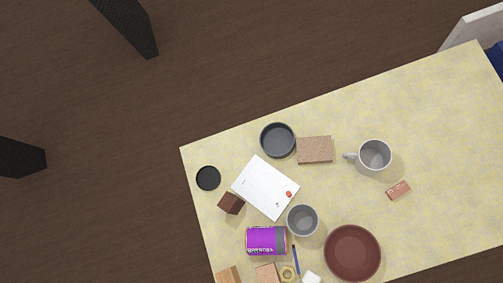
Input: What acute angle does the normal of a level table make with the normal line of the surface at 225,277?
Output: 0°
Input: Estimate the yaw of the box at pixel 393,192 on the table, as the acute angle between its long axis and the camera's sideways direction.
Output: 31°
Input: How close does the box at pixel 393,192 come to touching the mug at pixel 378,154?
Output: 49mm
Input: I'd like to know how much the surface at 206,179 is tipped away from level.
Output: 0°
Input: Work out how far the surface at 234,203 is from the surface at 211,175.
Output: 173mm
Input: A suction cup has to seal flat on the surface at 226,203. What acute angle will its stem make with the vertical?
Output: 1°
